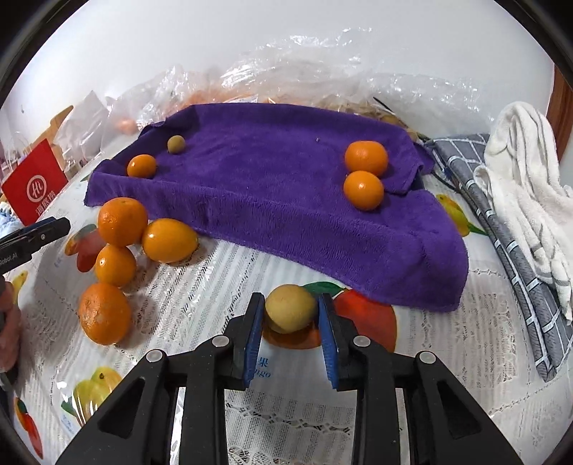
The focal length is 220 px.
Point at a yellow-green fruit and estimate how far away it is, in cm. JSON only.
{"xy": [291, 307], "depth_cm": 10.3}
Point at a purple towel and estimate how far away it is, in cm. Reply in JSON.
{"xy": [257, 178], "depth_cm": 20.1}
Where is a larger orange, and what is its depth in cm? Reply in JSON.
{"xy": [122, 218], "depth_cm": 11.3}
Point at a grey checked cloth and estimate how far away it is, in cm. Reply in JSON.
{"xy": [458, 155], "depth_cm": 20.0}
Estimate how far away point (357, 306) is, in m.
0.13
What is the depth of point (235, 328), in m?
0.09
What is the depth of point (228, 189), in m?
0.19
